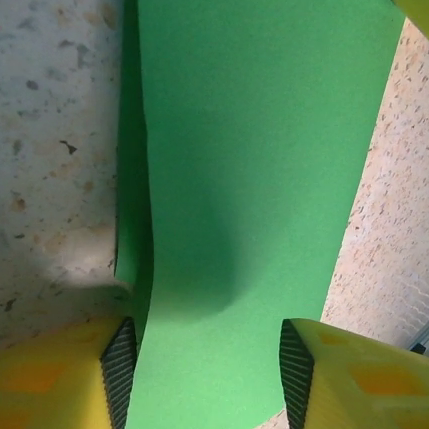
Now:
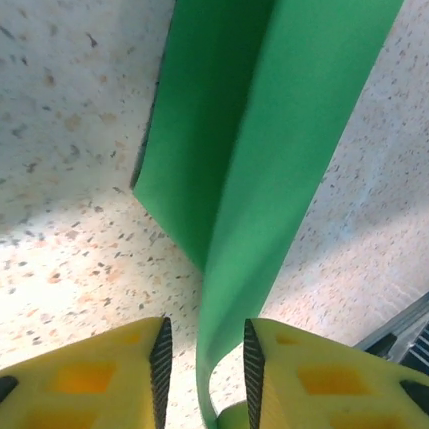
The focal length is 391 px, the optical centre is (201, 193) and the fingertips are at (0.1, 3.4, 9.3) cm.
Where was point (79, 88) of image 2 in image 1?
[57, 204]
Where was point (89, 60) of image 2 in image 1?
[67, 170]
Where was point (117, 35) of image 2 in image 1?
[98, 134]
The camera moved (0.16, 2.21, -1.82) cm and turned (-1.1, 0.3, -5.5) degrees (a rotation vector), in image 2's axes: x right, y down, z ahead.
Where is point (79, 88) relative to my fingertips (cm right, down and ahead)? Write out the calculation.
Match in image 1: (57, 204)
Lens distortion: small
Corrected for the turn = (57, 204) rotated by (1.1, -0.3, 5.5) degrees = (55, 183)
Disparity in y = 183 - 88 = 95 px
Pixels from centre = 183 - 193 = -10 px
Depth = (focal length · move down - pixels from centre · move ahead) / disparity = (391 · 2.21 - (-10) · (-1.82)) / 95 = (864.11 - 18.2) / 95 = 845.91 / 95 = 8.9 cm
Right of the camera = (x - centre x) · depth / focal length = (79 - 201) · 8.9 / 391 = -2.8 cm
Down from the camera = (y - centre y) · depth / focal length = (88 - 193) · 8.9 / 391 = -2.4 cm
Offset = (right, down, depth) - fingertips = (-2.8, -2.4, 8.9) - (0.1, 3.4, 9.3) = (-2.9, -5.8, -0.4) cm
Between the fingers? no
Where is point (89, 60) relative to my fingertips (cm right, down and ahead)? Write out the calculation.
Match in image 1: (67, 170)
Lens distortion: small
Corrected for the turn = (67, 170) rotated by (1.1, -0.3, 5.5) degrees = (68, 150)
Disparity in y = 150 - 60 = 90 px
Pixels from centre = 150 - 193 = -43 px
Depth = (focal length · move down - pixels from centre · move ahead) / disparity = (391 · 2.21 - (-43) · (-1.82)) / 90 = (864.11 - 78.26) / 90 = 785.85 / 90 = 8.7 cm
Right of the camera = (x - centre x) · depth / focal length = (89 - 201) · 8.7 / 391 = -2.5 cm
Down from the camera = (y - centre y) · depth / focal length = (60 - 193) · 8.7 / 391 = -3.0 cm
Offset = (right, down, depth) - fingertips = (-2.5, -3.0, 8.7) - (0.1, 3.4, 9.3) = (-2.6, -6.4, -0.6) cm
Between the fingers? no
